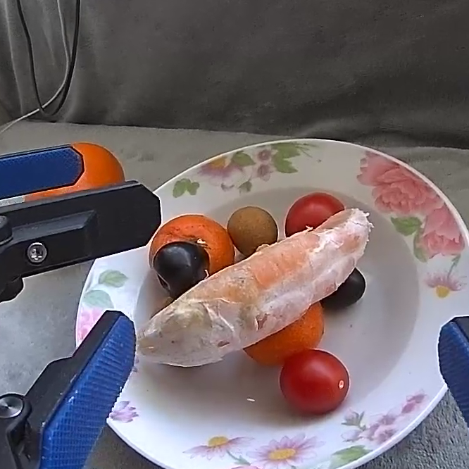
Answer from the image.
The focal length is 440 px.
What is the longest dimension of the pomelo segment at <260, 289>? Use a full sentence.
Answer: Physically, the pomelo segment at <260, 289> is about 10.2 cm in length.
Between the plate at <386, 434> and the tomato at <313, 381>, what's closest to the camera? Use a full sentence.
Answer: Comparing the plate at <386, 434> with the tomato at <313, 381>, the nearer to the camera is the plate.
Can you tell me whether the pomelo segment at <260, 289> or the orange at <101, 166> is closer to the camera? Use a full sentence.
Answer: In the depth comparison of the pomelo segment at <260, 289> and the orange at <101, 166>, the closer one is the pomelo segment.
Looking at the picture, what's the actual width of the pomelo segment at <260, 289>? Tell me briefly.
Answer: Measured across, the pomelo segment at <260, 289> comes to 2.7 cm.
